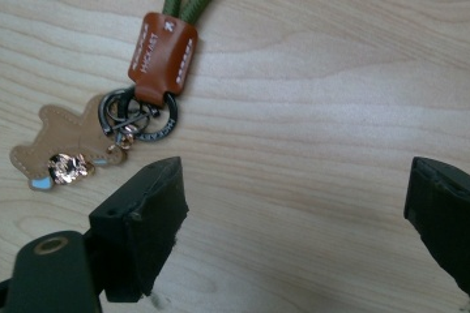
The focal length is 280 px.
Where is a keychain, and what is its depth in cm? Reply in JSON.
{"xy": [81, 142], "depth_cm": 13.6}
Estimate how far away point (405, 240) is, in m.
0.137
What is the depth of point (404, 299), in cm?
13.7
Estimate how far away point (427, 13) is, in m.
0.137
